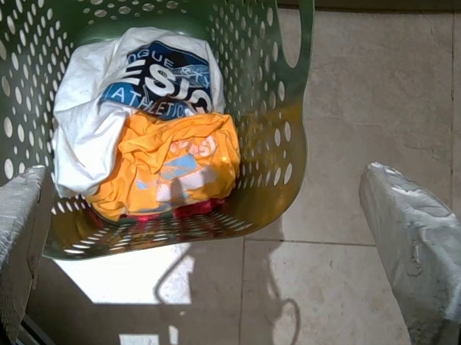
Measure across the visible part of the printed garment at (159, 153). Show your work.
True size ≈ 12.1 cm
Edge pixels: (154, 116), (168, 210)
Apparent size = √((168 − 154)² + (210 − 116)²) = 95 px
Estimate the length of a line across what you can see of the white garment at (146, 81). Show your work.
True size ≈ 23.6 cm
Edge pixels: (52, 140), (208, 43)
Apparent size = √((208 − 52)² + (140 − 43)²) = 184 px
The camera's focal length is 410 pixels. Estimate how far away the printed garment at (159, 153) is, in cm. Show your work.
Depth = focal length × true size / apparent size = 410 × 12.1 / 95 = 52.2 cm
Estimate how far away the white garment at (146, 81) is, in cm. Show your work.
Depth = focal length × true size / apparent size = 410 × 23.6 / 184 = 52.6 cm
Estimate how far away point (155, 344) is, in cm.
64.2
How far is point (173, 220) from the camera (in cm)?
53.9
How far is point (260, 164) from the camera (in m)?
0.48
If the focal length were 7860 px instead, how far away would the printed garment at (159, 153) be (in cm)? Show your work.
Depth = focal length × true size / apparent size = 7860 × 12.1 / 95 = 1001.1 cm
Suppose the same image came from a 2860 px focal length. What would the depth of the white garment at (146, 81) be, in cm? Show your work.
Depth = focal length × true size / apparent size = 2860 × 23.6 / 184 = 366.8 cm
